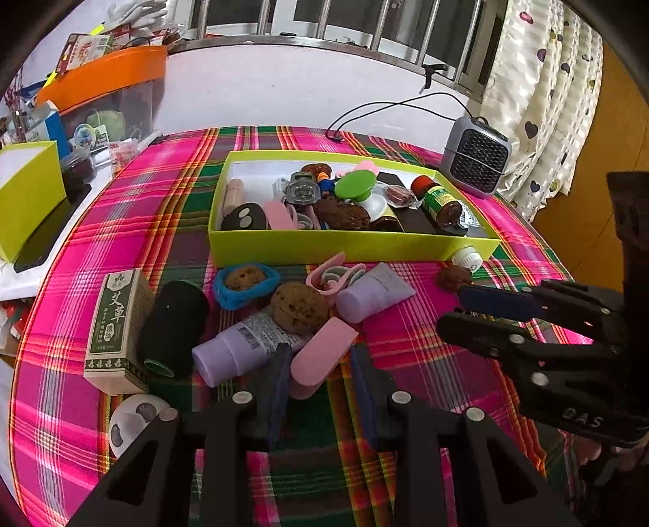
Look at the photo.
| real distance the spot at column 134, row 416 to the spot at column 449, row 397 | 7.2 in |
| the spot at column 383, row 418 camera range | 2.8 in |
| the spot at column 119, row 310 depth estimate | 4.1 in |
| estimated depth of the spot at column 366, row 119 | 21.7 in |
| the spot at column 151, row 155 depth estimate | 11.9 in |
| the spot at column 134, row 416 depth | 3.2 in |
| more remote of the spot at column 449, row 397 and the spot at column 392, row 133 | The spot at column 392, row 133 |
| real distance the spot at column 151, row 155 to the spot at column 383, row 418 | 18.2 in |
